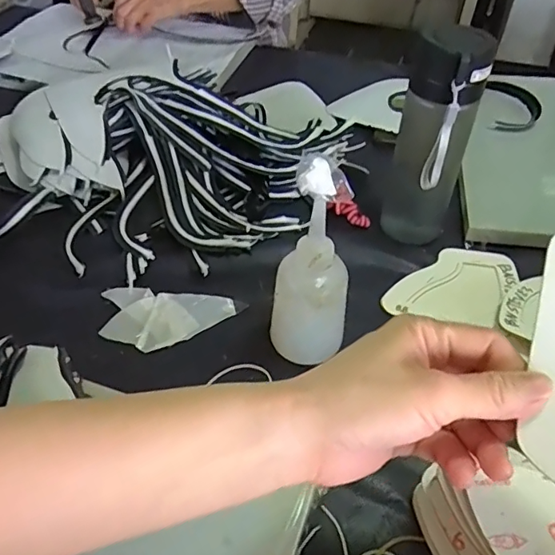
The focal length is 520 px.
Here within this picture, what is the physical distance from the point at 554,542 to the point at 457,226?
0.363 m

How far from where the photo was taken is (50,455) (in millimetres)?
220

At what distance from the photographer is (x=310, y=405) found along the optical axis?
0.222m

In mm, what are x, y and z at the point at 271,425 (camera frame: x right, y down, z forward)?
(-3, 63, 221)

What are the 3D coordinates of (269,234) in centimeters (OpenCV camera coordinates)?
(-0.9, -4.7, 56.6)

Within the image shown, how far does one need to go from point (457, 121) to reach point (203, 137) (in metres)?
0.317

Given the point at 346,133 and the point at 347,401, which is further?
the point at 346,133

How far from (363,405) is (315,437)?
25mm

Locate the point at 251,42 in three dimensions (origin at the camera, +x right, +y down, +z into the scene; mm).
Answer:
(-47, -422, 930)

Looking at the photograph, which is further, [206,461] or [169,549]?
[169,549]

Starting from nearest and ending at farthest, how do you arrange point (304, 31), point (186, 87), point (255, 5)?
1. point (186, 87)
2. point (255, 5)
3. point (304, 31)

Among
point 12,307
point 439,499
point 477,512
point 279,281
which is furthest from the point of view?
point 12,307

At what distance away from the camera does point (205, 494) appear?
0.230 m

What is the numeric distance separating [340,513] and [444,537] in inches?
2.85

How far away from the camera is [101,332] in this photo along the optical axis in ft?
1.570

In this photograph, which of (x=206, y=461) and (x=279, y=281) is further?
(x=279, y=281)

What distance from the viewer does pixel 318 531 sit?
1.187ft

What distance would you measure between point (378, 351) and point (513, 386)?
0.060m

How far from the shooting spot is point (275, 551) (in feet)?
1.074

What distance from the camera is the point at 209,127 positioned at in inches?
25.86

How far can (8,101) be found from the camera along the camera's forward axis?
0.739 meters

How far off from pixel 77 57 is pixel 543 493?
87.2 centimetres

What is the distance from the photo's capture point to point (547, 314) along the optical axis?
242mm
